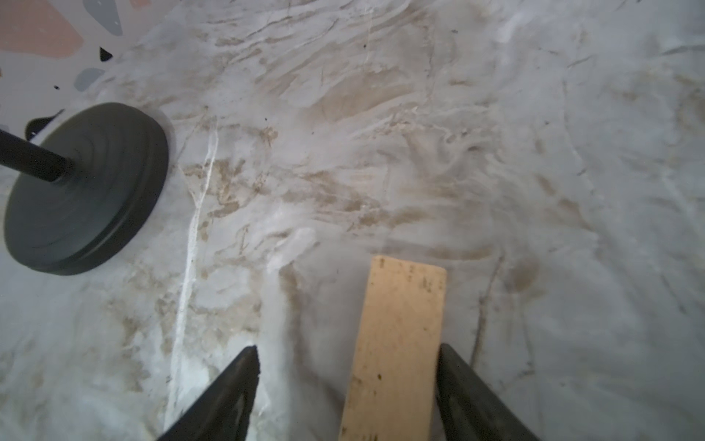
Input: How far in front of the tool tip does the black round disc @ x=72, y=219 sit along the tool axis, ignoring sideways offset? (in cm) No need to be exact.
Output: 7 centimeters
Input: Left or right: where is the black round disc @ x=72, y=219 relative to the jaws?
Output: Left
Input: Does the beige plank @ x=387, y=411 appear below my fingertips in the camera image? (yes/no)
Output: Yes
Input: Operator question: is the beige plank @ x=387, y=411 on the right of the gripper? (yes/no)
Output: Yes
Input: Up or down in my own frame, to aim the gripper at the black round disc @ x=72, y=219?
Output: Up
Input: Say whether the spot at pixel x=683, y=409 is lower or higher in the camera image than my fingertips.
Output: Lower
